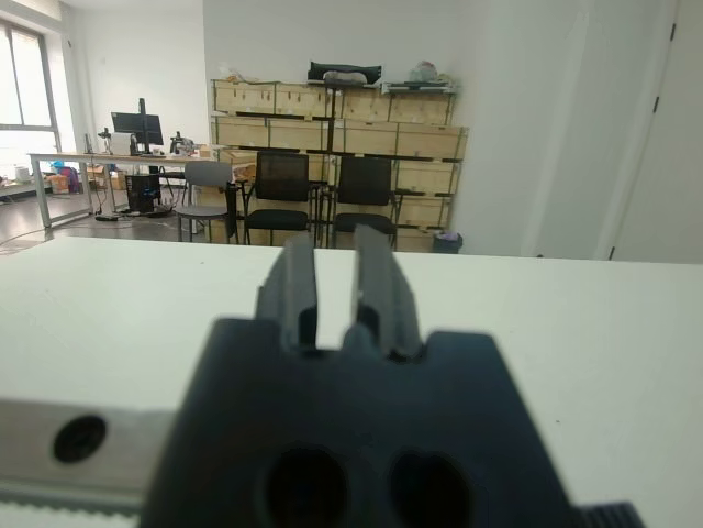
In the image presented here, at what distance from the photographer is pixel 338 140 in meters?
2.63

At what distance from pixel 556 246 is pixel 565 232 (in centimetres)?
10.2

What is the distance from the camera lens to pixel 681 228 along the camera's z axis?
1.52 m

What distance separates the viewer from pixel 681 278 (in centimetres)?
56.3

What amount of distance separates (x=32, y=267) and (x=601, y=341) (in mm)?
754

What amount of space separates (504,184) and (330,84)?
58.98 inches

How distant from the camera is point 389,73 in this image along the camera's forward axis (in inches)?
104.21

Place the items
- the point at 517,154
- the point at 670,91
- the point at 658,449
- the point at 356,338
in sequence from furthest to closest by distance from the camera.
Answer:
the point at 517,154
the point at 670,91
the point at 658,449
the point at 356,338

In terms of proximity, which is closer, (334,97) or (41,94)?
(334,97)

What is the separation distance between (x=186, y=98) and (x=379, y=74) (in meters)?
2.78

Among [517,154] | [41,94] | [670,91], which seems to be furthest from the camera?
[41,94]

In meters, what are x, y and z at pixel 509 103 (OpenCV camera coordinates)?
(1.165, -1.063, 2.127)

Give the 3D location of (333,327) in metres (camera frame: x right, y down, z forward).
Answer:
(0.001, 0.067, 0.354)

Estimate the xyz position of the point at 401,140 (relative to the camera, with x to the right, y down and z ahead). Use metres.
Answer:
(0.548, -0.990, 2.562)

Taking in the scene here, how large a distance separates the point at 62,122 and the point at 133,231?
8.037 ft

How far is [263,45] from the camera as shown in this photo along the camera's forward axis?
265.3cm

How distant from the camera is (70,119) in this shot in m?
4.26

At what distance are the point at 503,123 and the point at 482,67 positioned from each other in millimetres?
410

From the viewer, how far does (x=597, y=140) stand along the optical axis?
1.86 meters

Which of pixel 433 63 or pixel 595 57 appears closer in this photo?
pixel 595 57

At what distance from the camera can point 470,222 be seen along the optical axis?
2.51 meters

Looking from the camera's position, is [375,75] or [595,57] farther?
[375,75]

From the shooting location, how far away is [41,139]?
4.13 meters
